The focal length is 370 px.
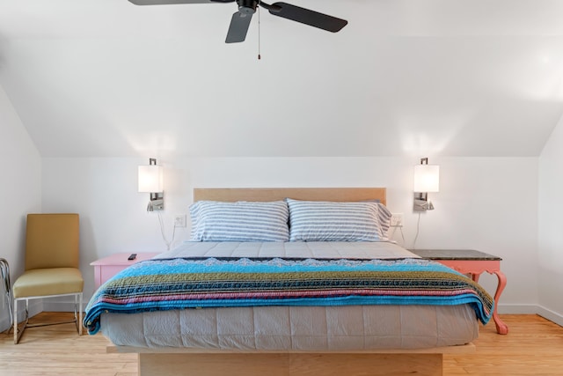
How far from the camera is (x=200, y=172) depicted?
11.0ft

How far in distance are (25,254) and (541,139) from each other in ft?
14.5

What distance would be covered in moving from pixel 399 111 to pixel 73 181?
116 inches

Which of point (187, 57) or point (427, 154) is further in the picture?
point (427, 154)

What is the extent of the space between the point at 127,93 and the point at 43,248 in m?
1.47

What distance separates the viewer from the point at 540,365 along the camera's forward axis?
2285 mm

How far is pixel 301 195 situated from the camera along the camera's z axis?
130 inches

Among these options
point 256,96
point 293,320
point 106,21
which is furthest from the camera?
point 256,96

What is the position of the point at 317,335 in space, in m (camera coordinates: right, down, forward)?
(0.16, 0.67, 1.67)

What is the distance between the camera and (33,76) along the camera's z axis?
2.80 metres

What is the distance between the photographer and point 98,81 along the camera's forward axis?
9.28 ft

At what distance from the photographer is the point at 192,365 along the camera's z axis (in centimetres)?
180

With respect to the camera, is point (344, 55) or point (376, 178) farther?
point (376, 178)

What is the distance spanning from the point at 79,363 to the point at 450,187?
3157 mm

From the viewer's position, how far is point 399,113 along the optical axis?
3.01 meters

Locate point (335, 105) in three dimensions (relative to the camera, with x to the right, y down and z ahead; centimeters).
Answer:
(44, -67, 297)

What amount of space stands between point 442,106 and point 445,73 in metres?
0.29

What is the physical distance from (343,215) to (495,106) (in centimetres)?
150

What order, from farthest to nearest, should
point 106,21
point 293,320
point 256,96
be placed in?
point 256,96 → point 106,21 → point 293,320

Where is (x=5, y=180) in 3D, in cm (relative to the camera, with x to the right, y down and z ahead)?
(-217, -6, 290)

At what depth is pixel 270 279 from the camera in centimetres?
173

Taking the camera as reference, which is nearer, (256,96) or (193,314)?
(193,314)

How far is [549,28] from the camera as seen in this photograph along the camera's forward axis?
8.07ft
